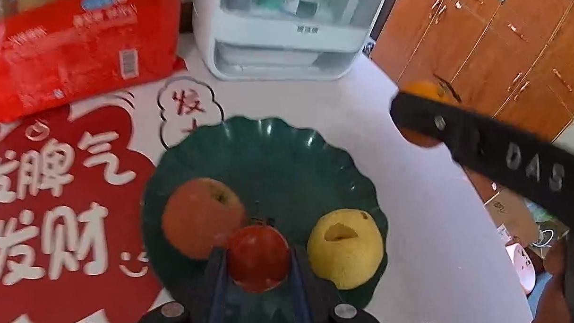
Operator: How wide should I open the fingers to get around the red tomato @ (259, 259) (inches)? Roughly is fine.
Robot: 1 inch
